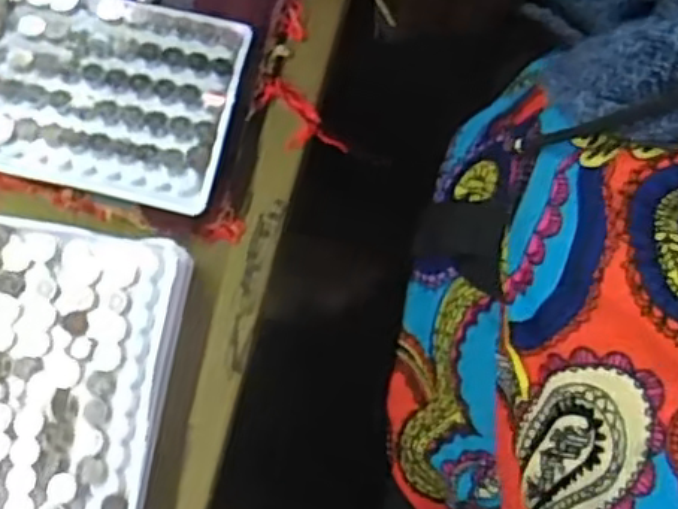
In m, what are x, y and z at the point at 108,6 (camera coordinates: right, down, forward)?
(-0.109, -0.117, 0.410)

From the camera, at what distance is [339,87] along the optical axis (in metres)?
0.65

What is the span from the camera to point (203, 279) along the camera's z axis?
41.3 cm

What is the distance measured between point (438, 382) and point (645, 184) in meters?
0.23

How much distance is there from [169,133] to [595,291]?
197 mm

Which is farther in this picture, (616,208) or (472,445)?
(472,445)

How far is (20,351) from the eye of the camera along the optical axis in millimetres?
377

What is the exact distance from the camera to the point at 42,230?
0.39 metres

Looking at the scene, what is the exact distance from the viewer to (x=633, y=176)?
0.985 feet

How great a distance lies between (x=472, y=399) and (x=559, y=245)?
15.5cm

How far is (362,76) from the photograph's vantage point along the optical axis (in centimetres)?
64.8

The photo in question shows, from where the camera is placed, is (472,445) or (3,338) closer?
(3,338)

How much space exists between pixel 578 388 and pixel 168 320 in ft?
0.57

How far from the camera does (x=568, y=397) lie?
0.34 meters

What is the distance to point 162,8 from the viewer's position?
1.341 ft

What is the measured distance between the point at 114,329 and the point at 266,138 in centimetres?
11.6

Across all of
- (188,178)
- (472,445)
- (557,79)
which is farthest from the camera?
(472,445)

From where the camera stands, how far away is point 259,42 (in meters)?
0.42

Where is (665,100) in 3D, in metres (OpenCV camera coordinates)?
(0.101, -0.048, 0.273)

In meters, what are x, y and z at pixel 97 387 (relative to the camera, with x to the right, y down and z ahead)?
(-0.101, 0.055, 0.371)

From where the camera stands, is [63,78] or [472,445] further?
[472,445]

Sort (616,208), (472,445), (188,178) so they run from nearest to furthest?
1. (616,208)
2. (188,178)
3. (472,445)

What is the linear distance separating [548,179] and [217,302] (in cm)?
16.2
